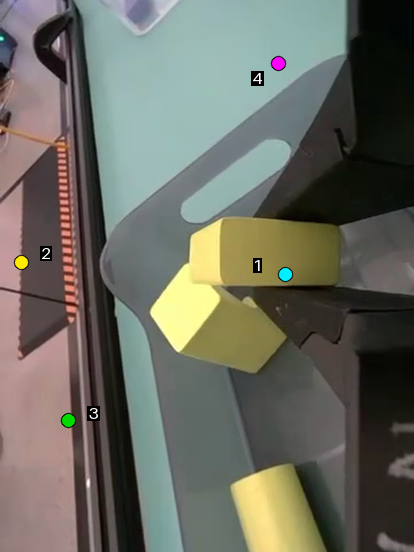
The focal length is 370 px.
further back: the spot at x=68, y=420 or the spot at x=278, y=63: the spot at x=68, y=420
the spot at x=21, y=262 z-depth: 238.0 cm
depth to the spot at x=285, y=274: 8.9 cm
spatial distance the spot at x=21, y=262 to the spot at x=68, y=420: 119.1 cm
